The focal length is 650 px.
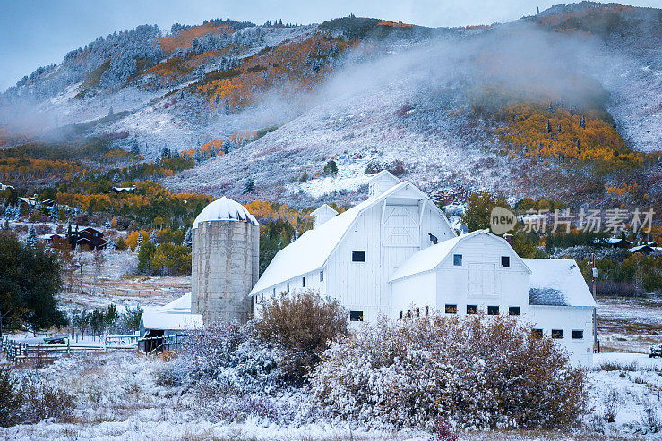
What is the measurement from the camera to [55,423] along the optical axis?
718 inches

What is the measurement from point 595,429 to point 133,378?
63.7 feet

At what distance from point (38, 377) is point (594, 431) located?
22.5 metres

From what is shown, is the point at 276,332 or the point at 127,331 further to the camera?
the point at 127,331

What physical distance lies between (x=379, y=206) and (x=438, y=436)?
21.8 metres

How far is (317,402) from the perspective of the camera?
22.4 m

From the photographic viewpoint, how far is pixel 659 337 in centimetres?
6202

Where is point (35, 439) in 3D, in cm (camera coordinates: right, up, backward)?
(-683, -508, -1491)

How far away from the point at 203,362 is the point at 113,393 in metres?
4.91

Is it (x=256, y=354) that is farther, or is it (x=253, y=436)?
(x=256, y=354)

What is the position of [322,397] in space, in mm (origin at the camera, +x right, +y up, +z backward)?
(-281, -6193, -22515)

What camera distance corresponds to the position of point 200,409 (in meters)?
22.0

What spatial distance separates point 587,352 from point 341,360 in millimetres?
17653

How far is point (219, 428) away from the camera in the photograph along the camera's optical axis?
712 inches

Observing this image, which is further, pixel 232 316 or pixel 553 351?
pixel 232 316

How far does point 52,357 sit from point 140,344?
29.5 ft

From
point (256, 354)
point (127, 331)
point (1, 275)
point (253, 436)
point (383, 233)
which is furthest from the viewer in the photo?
point (127, 331)

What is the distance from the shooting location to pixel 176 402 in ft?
79.0

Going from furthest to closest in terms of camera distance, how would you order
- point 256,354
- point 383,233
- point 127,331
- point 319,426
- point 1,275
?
point 127,331 → point 1,275 → point 383,233 → point 256,354 → point 319,426

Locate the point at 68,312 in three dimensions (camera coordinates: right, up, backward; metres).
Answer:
(-26.98, -9.49, -66.29)

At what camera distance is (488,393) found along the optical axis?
18846 millimetres

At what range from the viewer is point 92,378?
28617mm

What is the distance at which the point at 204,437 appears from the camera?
1588 cm
